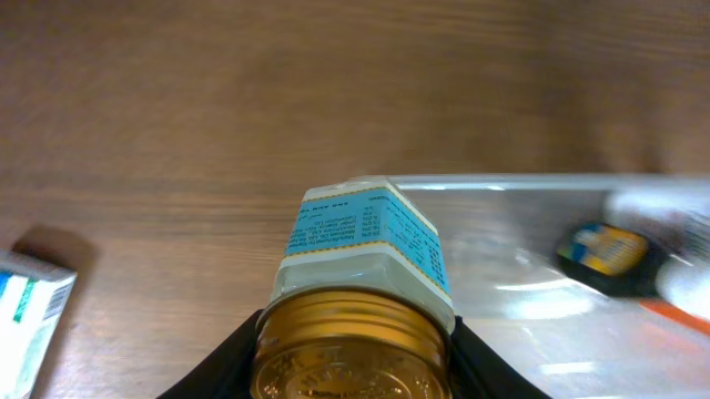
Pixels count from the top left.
Input: How far would I have to move to get from the spot at (384,348) to the spot at (638,356) in a straight line?
A: 129.6 centimeters
B: 37.2 centimeters
C: 69.4 centimeters
Output: B
Input: What's the depth to the spot at (423,31)?
A: 27.4 centimeters
B: 7.7 centimeters
C: 4.1 centimeters
D: 14.5 centimeters
Output: A
Input: What's the camera's distance to the spot at (129,24)?
A: 25.1 centimeters
B: 45.0 centimeters
Output: A
Input: Need the closer of the spot at (354,381) and the spot at (621,40) to the camera.
A: the spot at (621,40)
B: the spot at (354,381)
Output: B
Input: The spot at (221,249) — depth?
A: 15.6 centimeters
B: 5.0 centimeters
C: 8.9 centimeters
D: 27.3 centimeters
Output: D
Input: I'd like the distance from the camera to the spot at (638,356).
A: 32.1 centimeters
B: 3.3 centimeters
C: 7.1 centimeters
D: 15.1 centimeters
Output: A
Input: More than 10 centimeters between the camera and the spot at (384,348)?
A: No
B: Yes
Output: A
